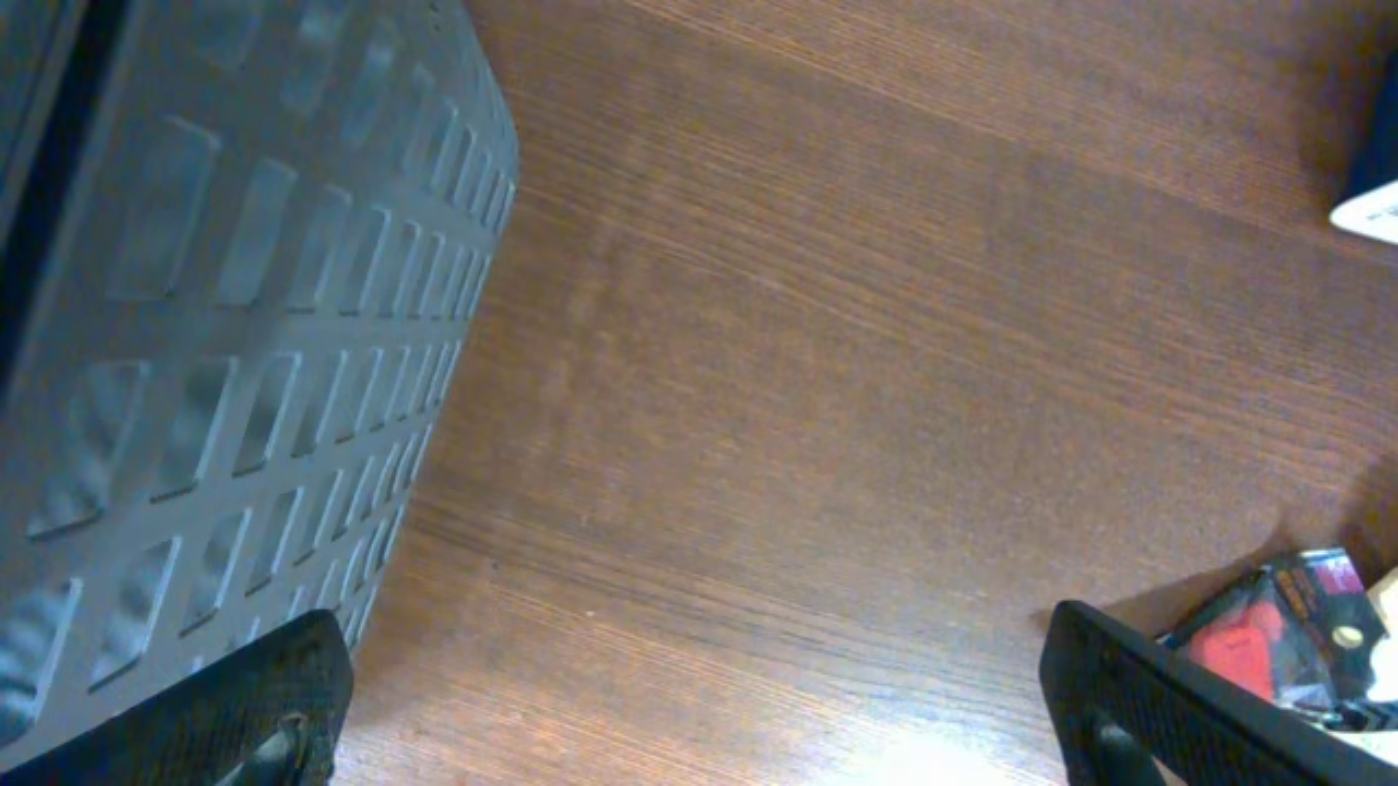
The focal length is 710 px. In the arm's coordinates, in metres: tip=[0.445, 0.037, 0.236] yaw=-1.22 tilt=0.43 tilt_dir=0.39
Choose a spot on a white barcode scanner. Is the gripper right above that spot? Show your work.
White barcode scanner: pixel (1366, 215)
Spot straight below the gripper: (707, 450)
Gap right in the picture ≈ 0.290 m
Gap up in the picture ≈ 0.111 m
Picture right, in the arm's axes = (cos(yaw), sin(yaw)) = (cos(-1.22), sin(-1.22)) = (0.344, -0.939)
Picture up, in the arm's axes = (-sin(yaw), cos(yaw)) = (0.939, 0.344)
Move = gap right × picture right + gap up × picture up = 0.290 × (0.344, -0.939) + 0.111 × (0.939, 0.344) = (0.204, -0.234) m
Goal = tip + move = (0.445, 0.037) + (0.204, -0.234) = (0.649, -0.197) m
Distance to move = √(0.204² + (-0.234)²) = 0.310 m
Lined up (within 0.02 m)? 0.310 ≥ 0.02, so no
